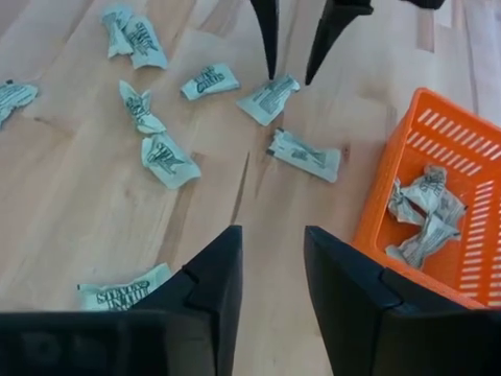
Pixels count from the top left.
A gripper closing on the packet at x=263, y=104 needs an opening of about 2.7 cm.
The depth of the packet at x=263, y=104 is 29.7 cm.
